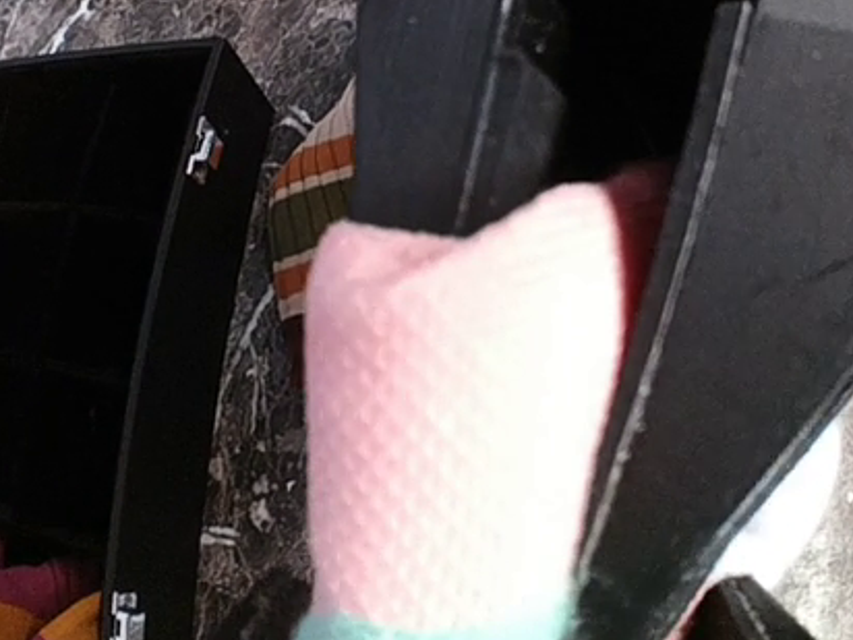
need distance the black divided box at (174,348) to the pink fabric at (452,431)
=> 29.7 centimeters.
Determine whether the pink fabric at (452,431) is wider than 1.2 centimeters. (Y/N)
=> Y.
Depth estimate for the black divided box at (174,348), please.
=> 30.7 centimeters.
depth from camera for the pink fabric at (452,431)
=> 5.1 centimeters.
